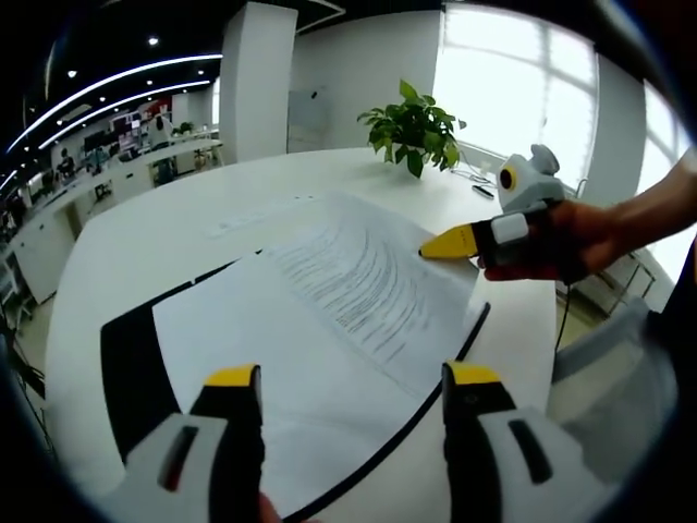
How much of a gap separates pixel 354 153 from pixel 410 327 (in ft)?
3.846

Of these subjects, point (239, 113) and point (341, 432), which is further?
point (239, 113)

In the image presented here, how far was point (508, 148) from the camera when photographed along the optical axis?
166.8 centimetres

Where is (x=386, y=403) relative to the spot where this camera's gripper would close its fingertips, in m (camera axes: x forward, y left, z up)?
(0.058, -0.027, -0.067)

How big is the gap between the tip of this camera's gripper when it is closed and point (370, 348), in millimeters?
110

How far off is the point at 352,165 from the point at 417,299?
789 mm

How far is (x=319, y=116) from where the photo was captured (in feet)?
9.102

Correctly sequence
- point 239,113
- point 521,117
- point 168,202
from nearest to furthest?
point 168,202 → point 521,117 → point 239,113

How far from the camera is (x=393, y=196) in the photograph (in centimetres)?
62.6

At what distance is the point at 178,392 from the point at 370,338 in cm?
21.4

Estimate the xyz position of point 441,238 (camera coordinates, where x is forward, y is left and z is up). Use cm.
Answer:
(18.2, -7.6, 2.0)

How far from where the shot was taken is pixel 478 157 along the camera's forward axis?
188.2 cm

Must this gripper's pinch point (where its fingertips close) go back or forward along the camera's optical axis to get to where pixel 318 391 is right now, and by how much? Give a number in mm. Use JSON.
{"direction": "forward", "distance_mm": 64}

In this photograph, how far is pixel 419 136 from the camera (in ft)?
2.285

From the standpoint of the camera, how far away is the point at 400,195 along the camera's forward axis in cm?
63.7

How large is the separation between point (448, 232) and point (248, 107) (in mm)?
2825

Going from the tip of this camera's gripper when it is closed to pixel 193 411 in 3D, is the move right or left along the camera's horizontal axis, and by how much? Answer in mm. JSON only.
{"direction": "left", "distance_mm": 59}

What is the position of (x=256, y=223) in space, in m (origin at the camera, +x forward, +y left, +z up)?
(0.427, 0.189, 0.075)

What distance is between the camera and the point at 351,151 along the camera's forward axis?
120.9 centimetres

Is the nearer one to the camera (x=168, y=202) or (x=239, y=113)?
(x=168, y=202)

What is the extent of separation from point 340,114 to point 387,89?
0.758 meters

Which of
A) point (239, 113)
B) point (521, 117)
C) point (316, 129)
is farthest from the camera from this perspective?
point (316, 129)

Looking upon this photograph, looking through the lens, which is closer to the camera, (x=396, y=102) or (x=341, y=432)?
(x=341, y=432)

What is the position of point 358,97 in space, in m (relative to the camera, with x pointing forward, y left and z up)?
(2.348, -0.095, 2.055)

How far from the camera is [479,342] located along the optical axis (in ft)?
0.793

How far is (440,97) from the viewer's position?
1830 millimetres

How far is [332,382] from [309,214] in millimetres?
365
